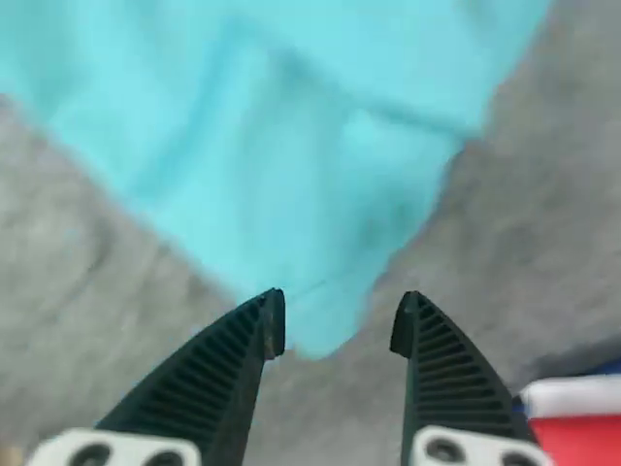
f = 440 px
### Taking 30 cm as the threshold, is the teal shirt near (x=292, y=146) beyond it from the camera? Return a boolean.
false

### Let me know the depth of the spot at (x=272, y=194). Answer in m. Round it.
0.19 m

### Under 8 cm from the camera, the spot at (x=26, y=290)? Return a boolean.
false

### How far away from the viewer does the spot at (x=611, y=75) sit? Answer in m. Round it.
0.18 m

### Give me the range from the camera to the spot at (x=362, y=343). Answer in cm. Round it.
22 cm

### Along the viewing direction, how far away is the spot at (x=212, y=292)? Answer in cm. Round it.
20 cm

